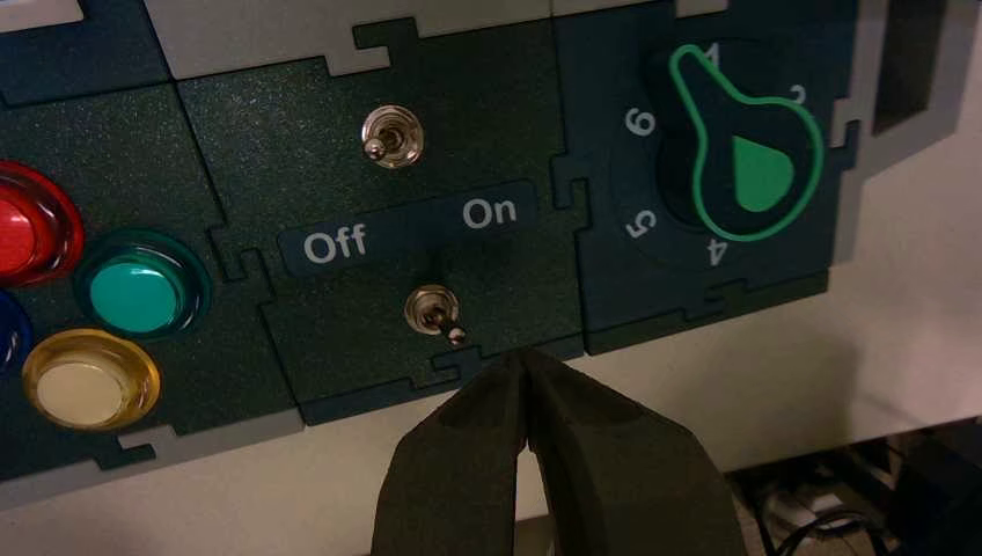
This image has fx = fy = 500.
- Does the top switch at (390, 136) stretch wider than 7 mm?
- Yes
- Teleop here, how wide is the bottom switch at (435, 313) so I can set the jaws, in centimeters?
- roughly 1.8 cm
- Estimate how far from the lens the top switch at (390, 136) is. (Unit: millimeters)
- The camera is 139 mm from the top switch at (390, 136).
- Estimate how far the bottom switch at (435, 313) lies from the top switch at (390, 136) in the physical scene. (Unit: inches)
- 2.1 in or so.
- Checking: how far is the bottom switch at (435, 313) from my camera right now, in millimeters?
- 157 mm.
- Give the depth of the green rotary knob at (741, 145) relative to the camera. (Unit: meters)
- That's 0.140 m.
